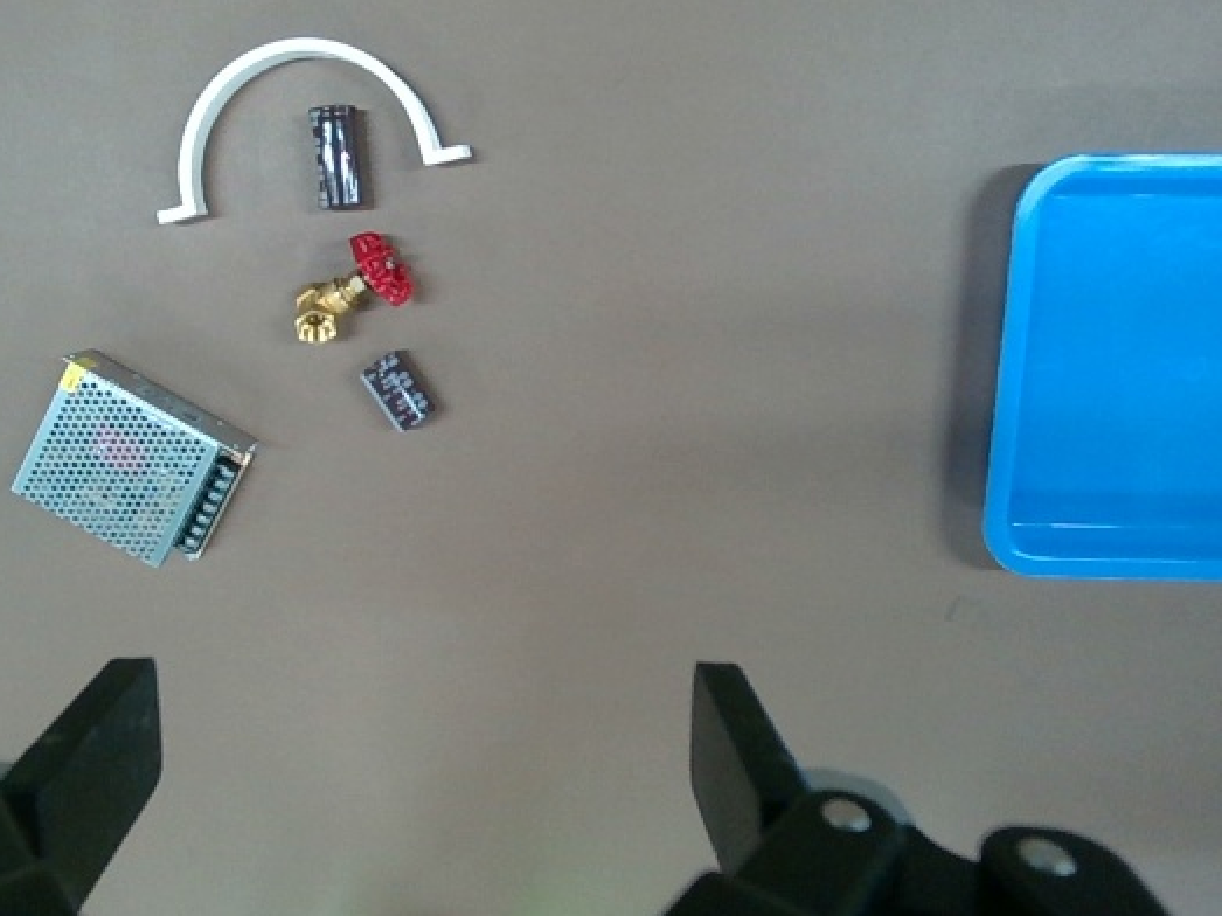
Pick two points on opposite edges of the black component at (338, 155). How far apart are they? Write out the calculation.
Physical span ~ 6.4 cm
Opposite edges: (332, 105), (345, 209)
Apparent span = sqrt((345 - 332)**2 + (209 - 105)**2) = 105 px
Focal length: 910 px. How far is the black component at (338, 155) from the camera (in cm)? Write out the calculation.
Depth = focal length * physical span / apparent span = 910 * 6.4 / 105 = 55.5 cm
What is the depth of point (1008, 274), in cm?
54.4
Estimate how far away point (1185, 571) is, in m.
0.566
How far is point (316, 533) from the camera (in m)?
0.625
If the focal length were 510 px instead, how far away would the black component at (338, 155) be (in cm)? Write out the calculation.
Depth = focal length * physical span / apparent span = 510 * 6.4 / 105 = 31.1 cm
